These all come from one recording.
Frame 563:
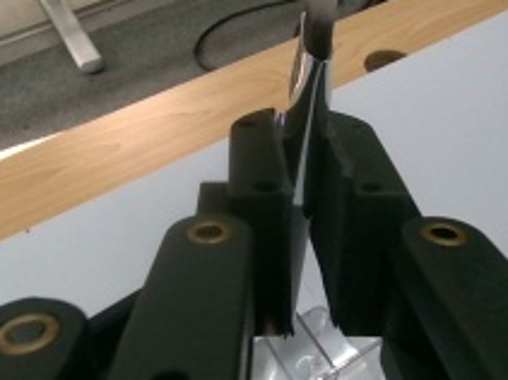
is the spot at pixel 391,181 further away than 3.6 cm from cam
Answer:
Yes
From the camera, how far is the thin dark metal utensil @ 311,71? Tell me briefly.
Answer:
10.0 cm.
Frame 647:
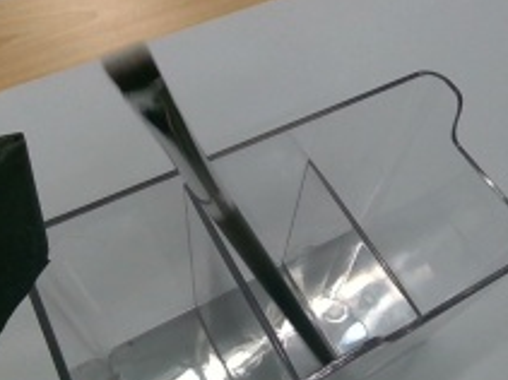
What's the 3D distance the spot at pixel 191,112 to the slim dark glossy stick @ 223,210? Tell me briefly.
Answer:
Around 14.9 cm.
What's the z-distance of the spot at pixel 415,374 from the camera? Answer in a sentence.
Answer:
That's 21.0 cm.
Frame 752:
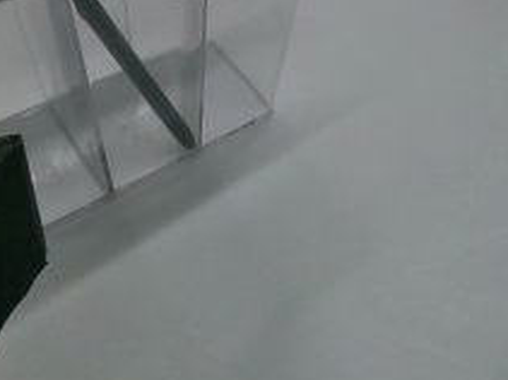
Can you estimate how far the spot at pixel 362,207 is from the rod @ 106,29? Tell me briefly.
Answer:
About 12.7 cm, straight-line.
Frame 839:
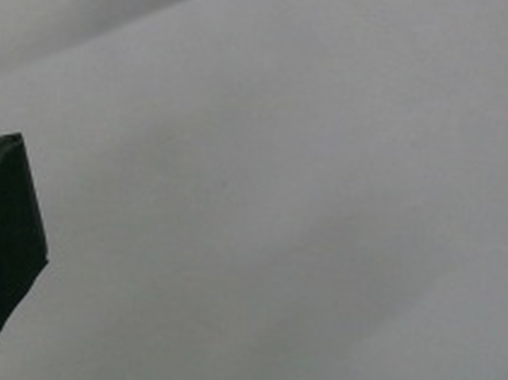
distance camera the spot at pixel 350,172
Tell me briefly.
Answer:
About 20.3 cm.
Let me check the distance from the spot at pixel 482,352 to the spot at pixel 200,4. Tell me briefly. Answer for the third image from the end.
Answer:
About 27.1 cm.
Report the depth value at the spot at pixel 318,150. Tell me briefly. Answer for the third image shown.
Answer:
Around 23.5 cm.
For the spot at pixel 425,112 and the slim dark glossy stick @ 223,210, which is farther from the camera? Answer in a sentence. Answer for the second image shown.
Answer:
The more distant is the spot at pixel 425,112.
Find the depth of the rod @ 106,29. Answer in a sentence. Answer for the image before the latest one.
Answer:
I'd say 14.3 cm.
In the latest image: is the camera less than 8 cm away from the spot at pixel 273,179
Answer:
No
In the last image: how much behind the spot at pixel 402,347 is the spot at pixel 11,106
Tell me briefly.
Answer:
Close to 4.5 cm.
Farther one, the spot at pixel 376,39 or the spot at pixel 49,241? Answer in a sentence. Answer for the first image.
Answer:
I'd go with the spot at pixel 376,39.
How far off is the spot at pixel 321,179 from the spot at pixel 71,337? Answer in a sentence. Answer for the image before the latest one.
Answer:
It comes to 11.8 cm.
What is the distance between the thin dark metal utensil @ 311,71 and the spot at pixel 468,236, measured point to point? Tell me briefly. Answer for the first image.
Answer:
Close to 4.3 cm.
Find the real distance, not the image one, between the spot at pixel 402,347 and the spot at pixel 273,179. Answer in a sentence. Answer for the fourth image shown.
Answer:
I get 7.7 cm.
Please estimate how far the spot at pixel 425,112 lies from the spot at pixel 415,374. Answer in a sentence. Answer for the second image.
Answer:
That's roughly 11.0 cm.
